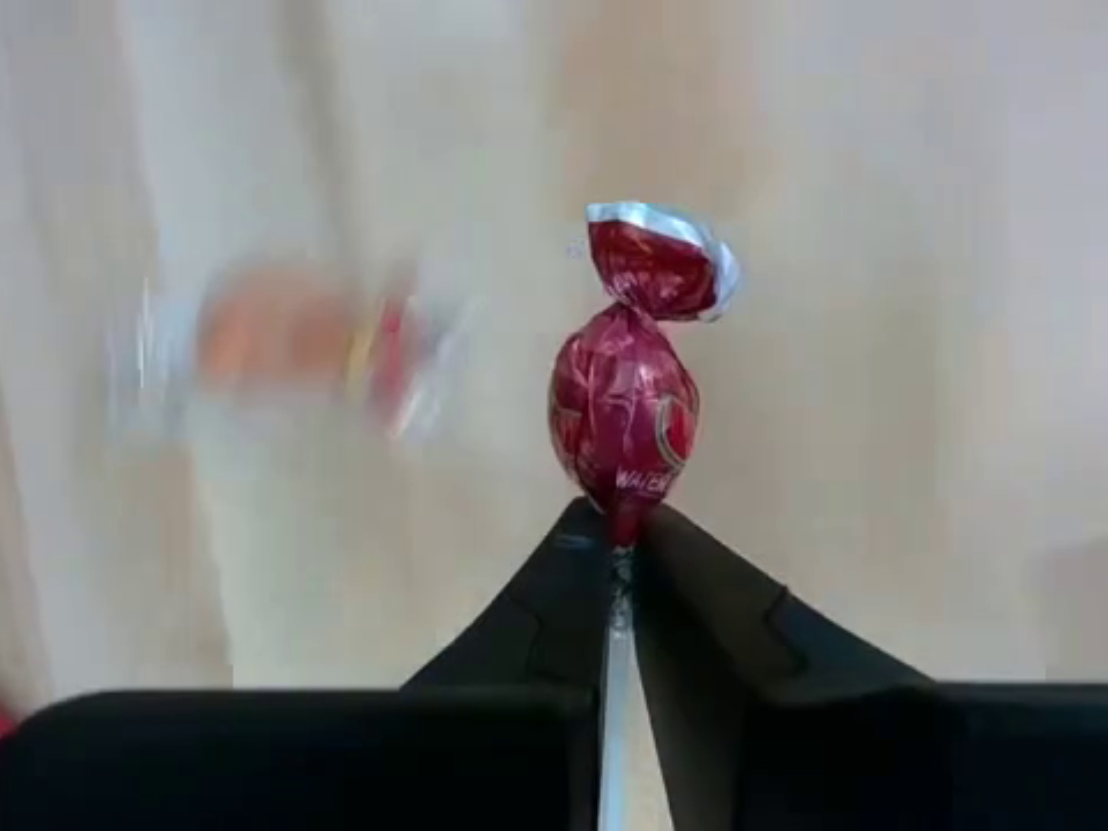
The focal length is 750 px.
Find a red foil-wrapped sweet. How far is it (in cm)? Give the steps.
Pixel: (624, 393)
Endpoints: (558, 359), (695, 388)
Apparent size = √((695 − 558)² + (388 − 359)²) = 140 px
Real size ≈ 1.8 cm
Distance = focal length × real size ÷ apparent size = 750 × 1.8 ÷ 140 = 9.6 cm
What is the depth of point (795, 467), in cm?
15.1
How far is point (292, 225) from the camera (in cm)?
15.9
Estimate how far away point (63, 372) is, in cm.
16.5
